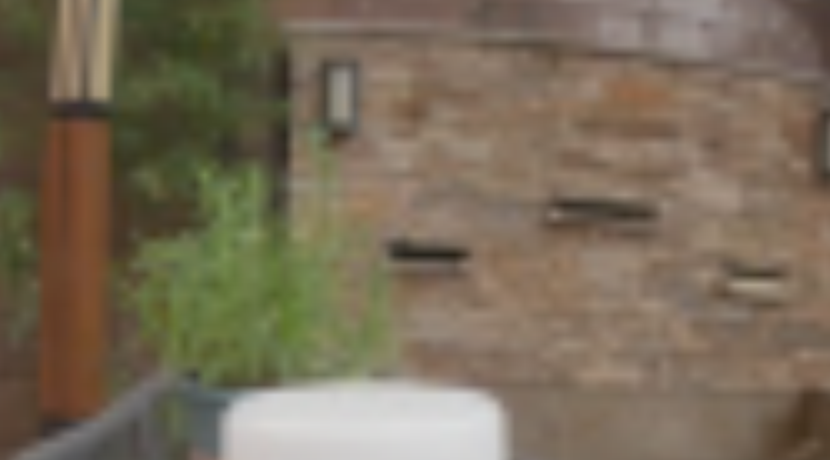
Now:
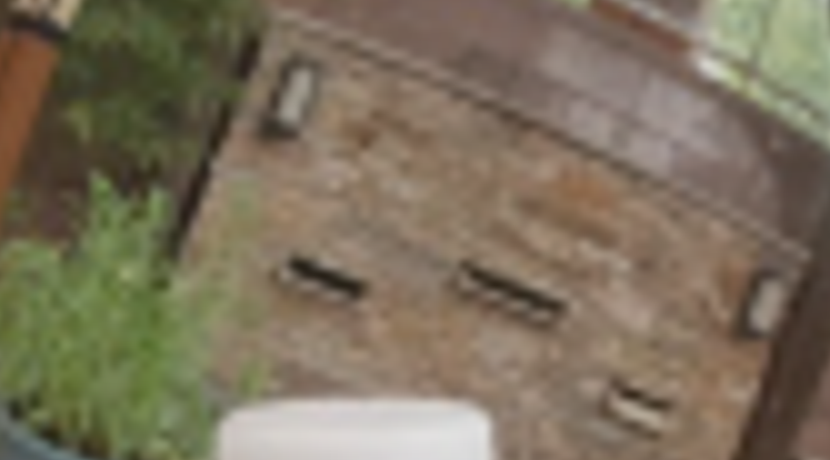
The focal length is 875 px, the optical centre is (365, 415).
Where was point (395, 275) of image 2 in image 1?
[488, 230]
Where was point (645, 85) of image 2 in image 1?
out of view
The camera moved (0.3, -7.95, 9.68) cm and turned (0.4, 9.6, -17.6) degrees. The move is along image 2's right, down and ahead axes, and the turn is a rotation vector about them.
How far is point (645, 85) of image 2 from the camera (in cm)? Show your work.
In image 1: out of view, so can't triangulate
Depth by eye ≈ 324.9 cm
